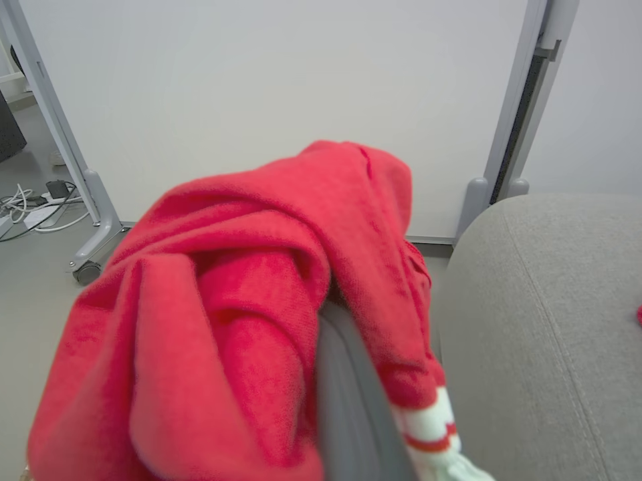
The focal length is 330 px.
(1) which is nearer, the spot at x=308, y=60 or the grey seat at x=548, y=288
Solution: The grey seat at x=548, y=288.
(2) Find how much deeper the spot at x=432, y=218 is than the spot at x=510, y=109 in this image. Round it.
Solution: 16 centimeters.
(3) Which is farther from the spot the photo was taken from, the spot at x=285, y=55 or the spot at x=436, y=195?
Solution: The spot at x=436, y=195.
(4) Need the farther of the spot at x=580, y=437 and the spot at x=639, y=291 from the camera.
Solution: The spot at x=639, y=291.
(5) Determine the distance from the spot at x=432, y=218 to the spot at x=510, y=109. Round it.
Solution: 27 centimeters.
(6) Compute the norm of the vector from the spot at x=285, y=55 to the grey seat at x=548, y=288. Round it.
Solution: 57 centimeters.
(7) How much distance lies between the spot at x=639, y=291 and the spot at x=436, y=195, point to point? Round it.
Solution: 49 centimeters.
